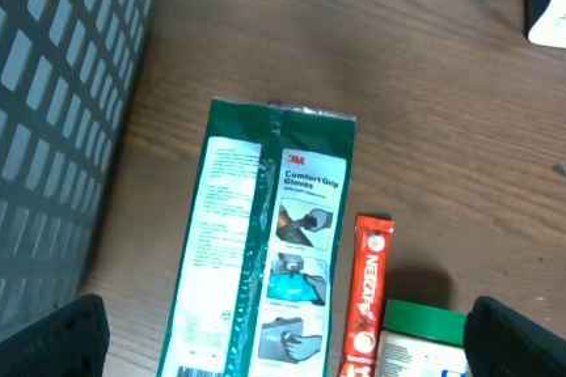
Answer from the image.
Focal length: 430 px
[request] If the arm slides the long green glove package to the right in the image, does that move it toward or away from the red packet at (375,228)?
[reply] Toward
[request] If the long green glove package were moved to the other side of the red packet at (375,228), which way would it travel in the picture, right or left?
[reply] Right
